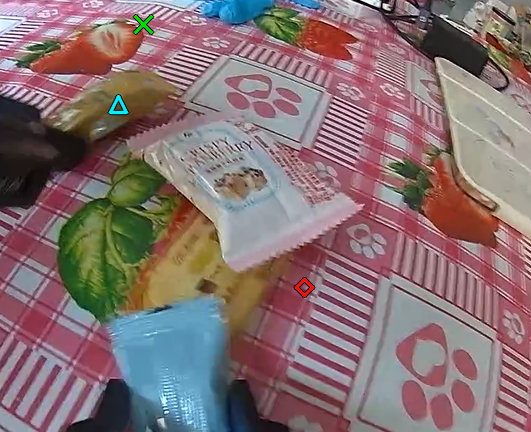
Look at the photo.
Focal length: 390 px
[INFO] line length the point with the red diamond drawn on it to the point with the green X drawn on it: 22.9 cm.
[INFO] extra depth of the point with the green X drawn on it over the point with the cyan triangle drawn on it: 9.5 cm.
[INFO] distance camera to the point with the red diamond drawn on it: 15.2 cm.
